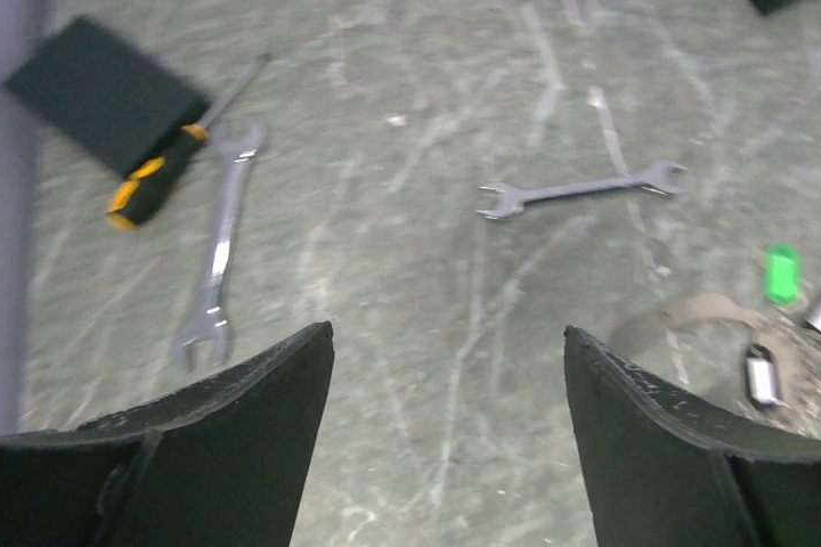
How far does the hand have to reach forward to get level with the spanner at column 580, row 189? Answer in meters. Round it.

0.23 m.

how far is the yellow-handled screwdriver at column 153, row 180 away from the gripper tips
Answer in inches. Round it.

15 in.

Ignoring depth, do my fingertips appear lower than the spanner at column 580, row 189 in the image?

Yes.

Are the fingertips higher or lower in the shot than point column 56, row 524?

Higher.

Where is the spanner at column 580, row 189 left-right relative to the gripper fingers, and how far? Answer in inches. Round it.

Right by 4 in.

